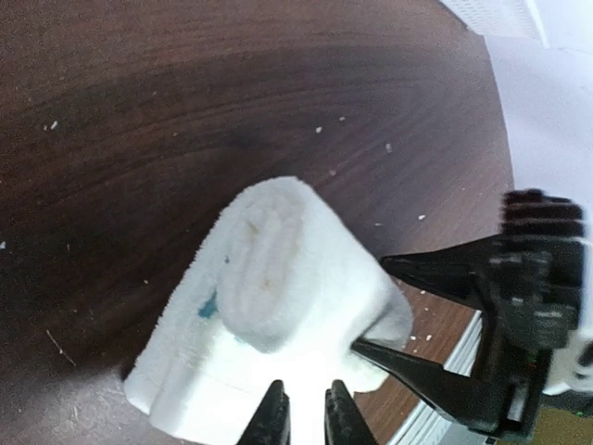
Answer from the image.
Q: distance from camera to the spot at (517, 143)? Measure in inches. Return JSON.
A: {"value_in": 18.2}
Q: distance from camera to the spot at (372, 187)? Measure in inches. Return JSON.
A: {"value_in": 7.8}
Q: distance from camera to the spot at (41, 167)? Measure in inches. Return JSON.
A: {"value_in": 3.3}
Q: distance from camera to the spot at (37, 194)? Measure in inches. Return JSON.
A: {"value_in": 3.3}
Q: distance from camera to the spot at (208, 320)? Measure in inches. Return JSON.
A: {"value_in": 4.5}
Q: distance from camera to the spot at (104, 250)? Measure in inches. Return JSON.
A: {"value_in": 4.0}
